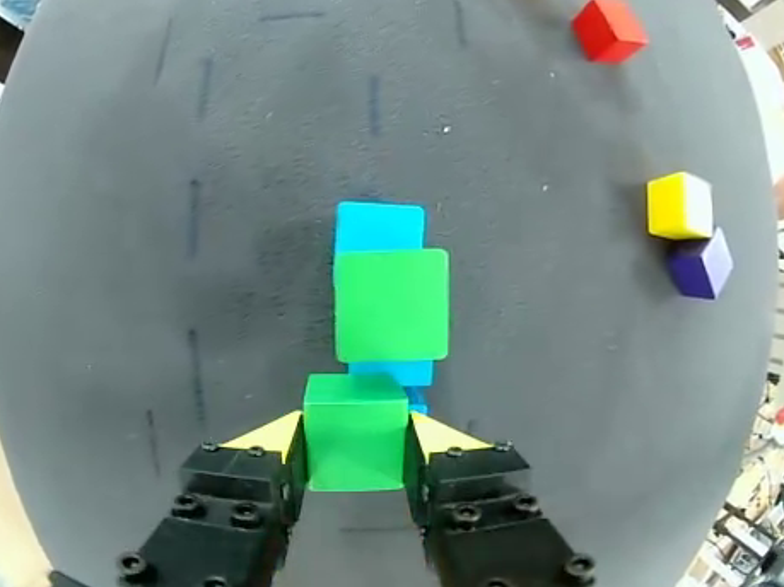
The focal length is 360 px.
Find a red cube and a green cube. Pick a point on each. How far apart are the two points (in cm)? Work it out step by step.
Red cube: pixel (608, 33), depth ≈ 12.0 cm
Green cube: pixel (390, 294), depth ≈ 9.3 cm
Gap across the image ≈ 18.6 cm
Depth gap = 12.0 - 9.3 = 2.7 cm
Straight-line distance = sqrt(gap across the image^2 + depth gap^2) = sqrt(18.6^2 + 2.7^2) = 18.8 cm
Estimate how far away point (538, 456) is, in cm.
15.5
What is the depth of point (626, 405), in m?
0.153
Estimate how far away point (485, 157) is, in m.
0.151
